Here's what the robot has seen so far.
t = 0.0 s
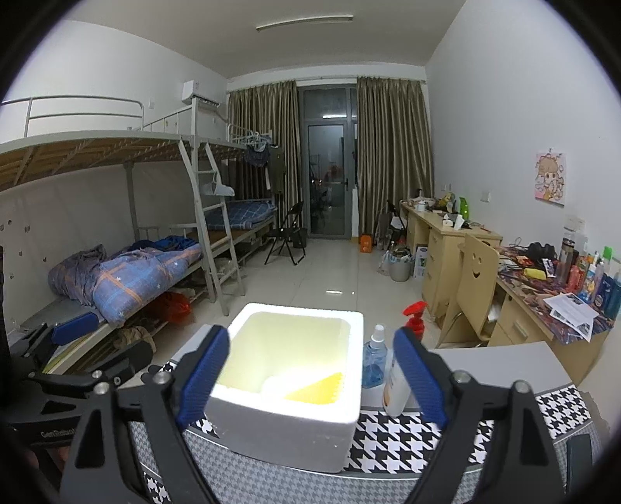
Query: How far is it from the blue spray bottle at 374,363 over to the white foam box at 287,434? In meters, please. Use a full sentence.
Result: As the crow flies, the blue spray bottle at 374,363 to the white foam box at 287,434 is 0.21 m.
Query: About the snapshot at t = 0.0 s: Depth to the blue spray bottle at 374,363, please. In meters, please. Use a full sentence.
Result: The blue spray bottle at 374,363 sits 0.36 m from the camera.
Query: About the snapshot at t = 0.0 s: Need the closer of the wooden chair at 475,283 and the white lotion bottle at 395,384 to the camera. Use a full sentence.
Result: Of the wooden chair at 475,283 and the white lotion bottle at 395,384, nearest the camera position is the white lotion bottle.
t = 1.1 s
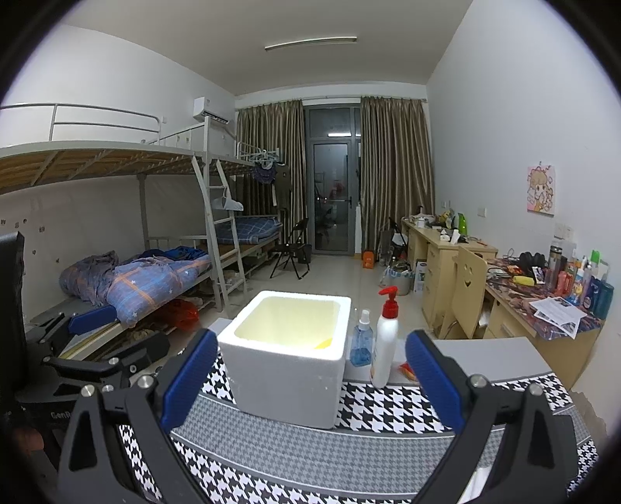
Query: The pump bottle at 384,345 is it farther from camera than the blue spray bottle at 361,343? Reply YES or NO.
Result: NO
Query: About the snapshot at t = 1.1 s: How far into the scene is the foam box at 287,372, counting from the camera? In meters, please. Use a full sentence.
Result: The foam box at 287,372 lies at roughly 0.29 m from the camera.
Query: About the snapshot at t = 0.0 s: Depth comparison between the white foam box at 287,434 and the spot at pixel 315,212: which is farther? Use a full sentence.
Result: Ranking the white foam box at 287,434 and the spot at pixel 315,212 by depth, the farther comes out as the spot at pixel 315,212.
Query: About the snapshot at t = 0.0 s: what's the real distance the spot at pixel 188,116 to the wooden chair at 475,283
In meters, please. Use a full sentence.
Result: The spot at pixel 188,116 and the wooden chair at 475,283 sit about 3.66 m from each other.
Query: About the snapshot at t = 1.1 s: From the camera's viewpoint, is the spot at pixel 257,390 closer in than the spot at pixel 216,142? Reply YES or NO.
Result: YES
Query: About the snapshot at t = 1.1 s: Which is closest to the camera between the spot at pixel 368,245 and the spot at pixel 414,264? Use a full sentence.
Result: Weighing the spot at pixel 368,245 against the spot at pixel 414,264 for camera distance, the nearer is the spot at pixel 414,264.
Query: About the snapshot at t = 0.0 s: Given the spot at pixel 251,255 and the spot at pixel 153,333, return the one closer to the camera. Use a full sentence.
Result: Measured from the camera, the closer of the spot at pixel 251,255 and the spot at pixel 153,333 is the spot at pixel 153,333.
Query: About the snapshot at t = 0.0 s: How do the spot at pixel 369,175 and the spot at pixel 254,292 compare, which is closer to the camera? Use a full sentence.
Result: Of the spot at pixel 254,292 and the spot at pixel 369,175, the one nearer the lens is the spot at pixel 254,292.
